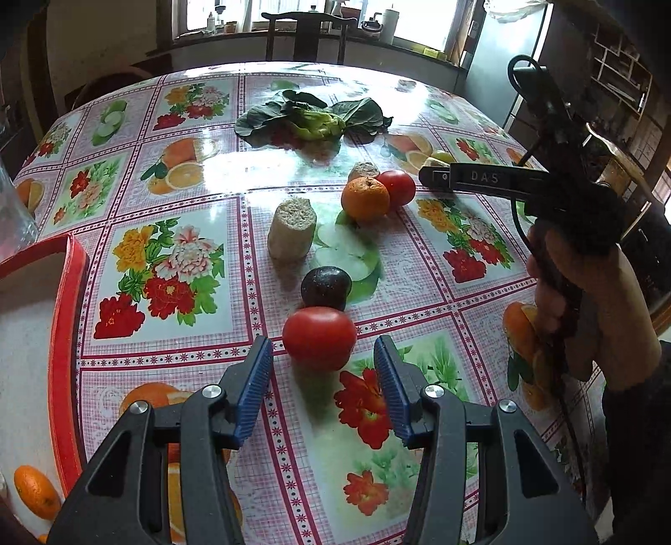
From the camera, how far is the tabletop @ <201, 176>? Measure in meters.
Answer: 0.198
